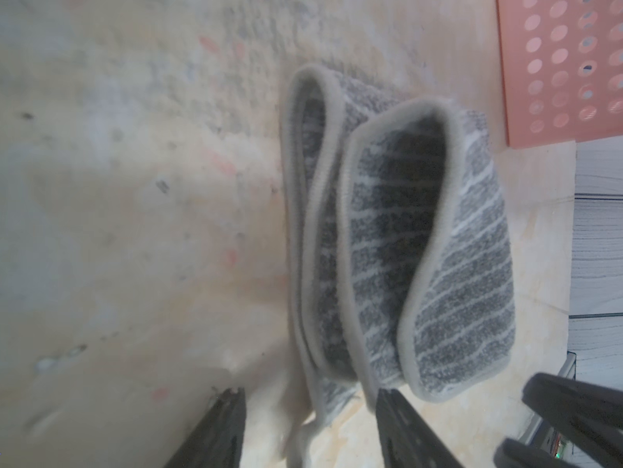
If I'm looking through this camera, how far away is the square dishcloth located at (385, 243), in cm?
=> 10.0
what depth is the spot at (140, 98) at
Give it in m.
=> 0.072
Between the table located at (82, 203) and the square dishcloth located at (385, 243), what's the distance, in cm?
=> 9.4
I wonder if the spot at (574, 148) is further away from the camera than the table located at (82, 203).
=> yes
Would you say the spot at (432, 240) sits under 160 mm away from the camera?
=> yes
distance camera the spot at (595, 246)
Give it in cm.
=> 49.3
